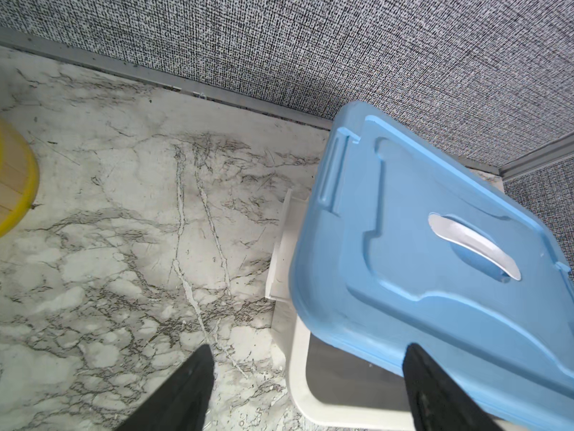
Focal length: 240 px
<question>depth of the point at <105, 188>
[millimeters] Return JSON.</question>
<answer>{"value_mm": 321}</answer>
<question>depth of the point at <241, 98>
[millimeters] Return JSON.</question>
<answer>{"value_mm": 436}</answer>
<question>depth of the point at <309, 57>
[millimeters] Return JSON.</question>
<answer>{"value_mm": 381}</answer>
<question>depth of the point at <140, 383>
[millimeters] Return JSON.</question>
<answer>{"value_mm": 278}</answer>
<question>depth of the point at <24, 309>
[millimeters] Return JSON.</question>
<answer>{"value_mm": 271}</answer>
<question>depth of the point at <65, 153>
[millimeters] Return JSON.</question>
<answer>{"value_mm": 319}</answer>
